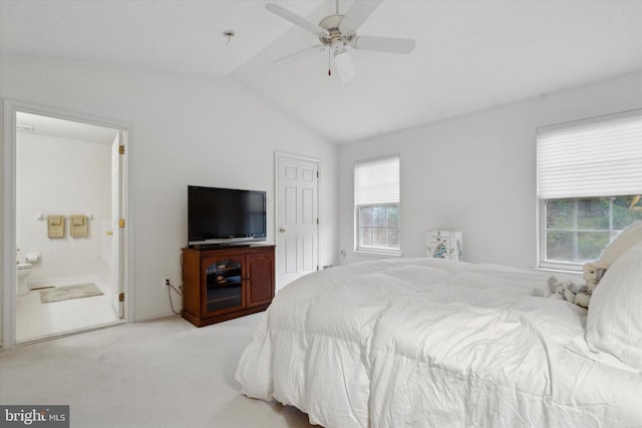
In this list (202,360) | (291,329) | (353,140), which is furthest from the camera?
(353,140)

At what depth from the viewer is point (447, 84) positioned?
11.5 ft

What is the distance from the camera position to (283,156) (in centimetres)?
471

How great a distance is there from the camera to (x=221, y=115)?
4035mm

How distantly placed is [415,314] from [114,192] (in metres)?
3.67

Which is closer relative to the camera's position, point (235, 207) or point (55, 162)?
point (235, 207)

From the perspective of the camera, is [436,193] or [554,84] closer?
[554,84]

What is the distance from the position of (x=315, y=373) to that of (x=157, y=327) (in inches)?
94.2

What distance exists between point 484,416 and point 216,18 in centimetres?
316

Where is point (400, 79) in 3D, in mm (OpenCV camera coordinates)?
(916, -1544, 3594)

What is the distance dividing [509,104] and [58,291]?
260 inches

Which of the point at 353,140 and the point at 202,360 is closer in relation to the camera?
the point at 202,360

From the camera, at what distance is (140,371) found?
2.28 meters

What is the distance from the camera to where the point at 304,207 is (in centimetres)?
498

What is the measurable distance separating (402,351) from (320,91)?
3542 millimetres

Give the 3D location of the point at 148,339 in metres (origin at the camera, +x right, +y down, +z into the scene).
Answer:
(-1.58, 1.15, 2.88)

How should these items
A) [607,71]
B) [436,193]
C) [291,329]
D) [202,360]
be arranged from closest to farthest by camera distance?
[291,329], [202,360], [607,71], [436,193]

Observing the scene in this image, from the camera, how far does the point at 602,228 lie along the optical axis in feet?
10.1

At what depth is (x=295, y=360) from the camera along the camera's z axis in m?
1.62

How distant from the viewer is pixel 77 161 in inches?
220

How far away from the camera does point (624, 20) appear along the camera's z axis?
7.88ft

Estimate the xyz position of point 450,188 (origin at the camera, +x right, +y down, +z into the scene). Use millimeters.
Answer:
(1700, -328, 4094)

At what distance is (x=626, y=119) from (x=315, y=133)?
12.2 ft
